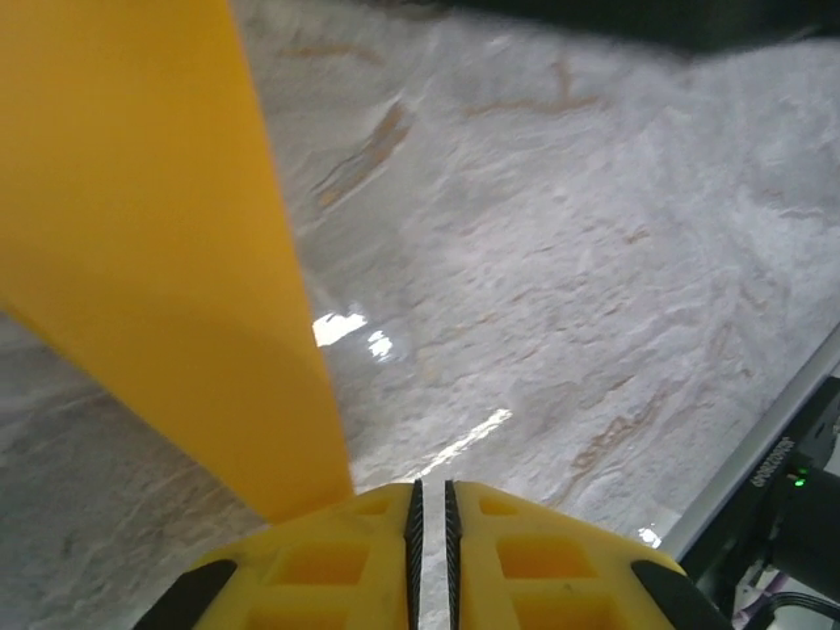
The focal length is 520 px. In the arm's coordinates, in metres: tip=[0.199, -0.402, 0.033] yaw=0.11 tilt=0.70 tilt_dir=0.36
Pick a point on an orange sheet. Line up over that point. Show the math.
Orange sheet: at (145, 236)
Spot straight below the gripper: (375, 463)
Error right in the image ≈ -0.038 m
Error up in the image ≈ 0.051 m
Image right, in the arm's axes = (cos(yaw), sin(yaw)) = (cos(0.11), sin(0.11)) = (0.994, 0.110)
Image up, in the arm's axes = (-sin(yaw), cos(yaw)) = (-0.110, 0.994)
Move = error right × image right + error up × image up = -0.038 × (0.994, 0.110) + 0.051 × (-0.110, 0.994) = (-0.043, 0.047) m
New position = tip + move = (0.199, -0.402) + (-0.043, 0.047) = (0.156, -0.355) m
Length of the move = √((-0.043)² + 0.047²) = 0.064 m
Lined up before the move (within 0.02 m)? 0.064 ≥ 0.02, so no
